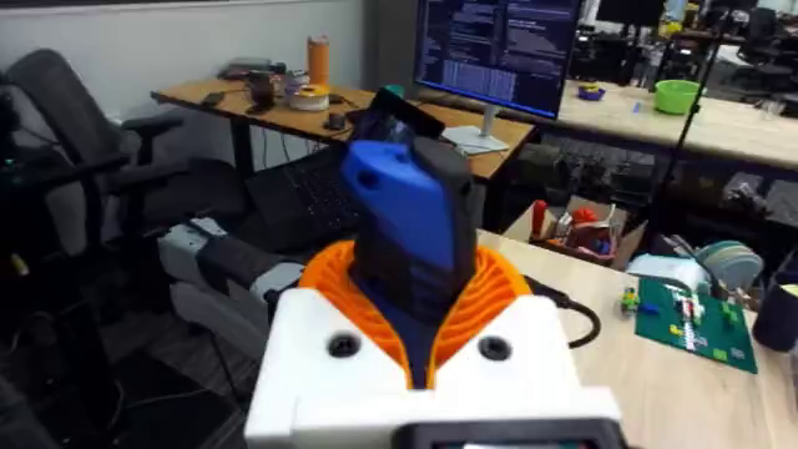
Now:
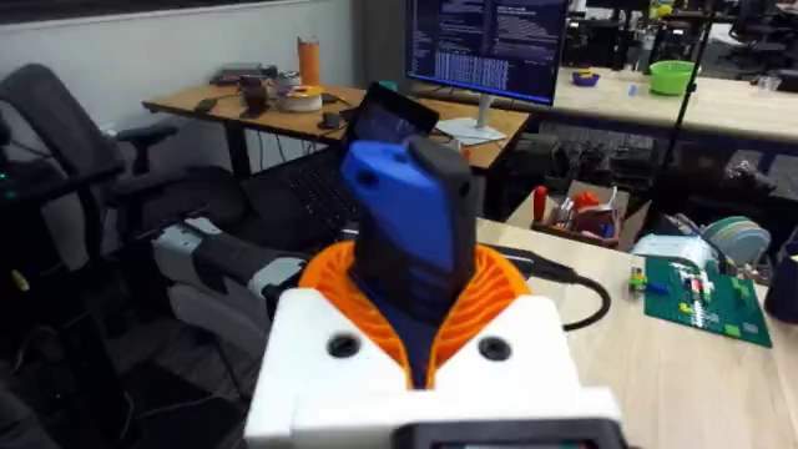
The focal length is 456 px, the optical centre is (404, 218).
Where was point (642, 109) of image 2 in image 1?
[646, 126]
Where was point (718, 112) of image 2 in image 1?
[721, 134]
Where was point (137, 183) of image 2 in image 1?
[141, 174]
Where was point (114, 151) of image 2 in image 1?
[119, 140]
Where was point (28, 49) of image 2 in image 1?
[38, 34]
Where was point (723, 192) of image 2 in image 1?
[721, 213]
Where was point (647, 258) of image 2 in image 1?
[641, 278]
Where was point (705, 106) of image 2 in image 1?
[707, 127]
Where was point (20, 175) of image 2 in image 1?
[27, 160]
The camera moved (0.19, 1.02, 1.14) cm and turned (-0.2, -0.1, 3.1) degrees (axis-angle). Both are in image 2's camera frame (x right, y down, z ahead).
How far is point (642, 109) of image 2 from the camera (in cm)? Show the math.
Match in image 1: (646, 126)
Lens distortion: small
Without the rotation = (646, 126) rotated by (0.2, 0.1, -3.1) degrees = (642, 111)
Parallax in y = 111 − 109 = 2 px, too small to triangulate
Depth ≈ 196.6 cm
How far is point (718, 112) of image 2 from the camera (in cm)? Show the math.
Match in image 1: (721, 134)
Lens distortion: small
Without the rotation = (721, 134) rotated by (0.2, 0.1, -3.1) degrees = (717, 115)
Parallax in y = 115 − 112 = 3 px, too small to triangulate
Depth ≈ 193.4 cm
